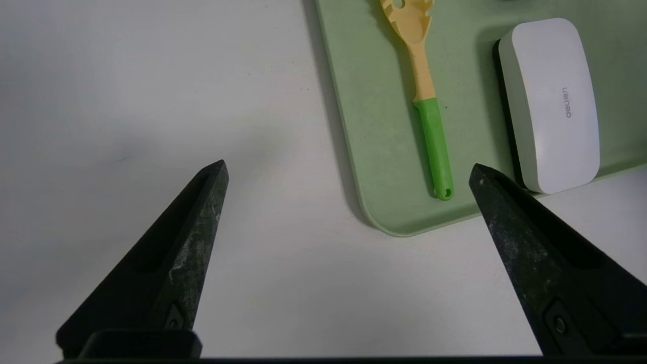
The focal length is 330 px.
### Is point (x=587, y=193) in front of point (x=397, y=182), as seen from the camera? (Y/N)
N.

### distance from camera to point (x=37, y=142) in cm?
19.4

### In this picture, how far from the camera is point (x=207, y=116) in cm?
21.5

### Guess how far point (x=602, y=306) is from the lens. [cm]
6.6

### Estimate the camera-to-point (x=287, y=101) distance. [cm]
22.6

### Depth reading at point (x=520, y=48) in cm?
23.3

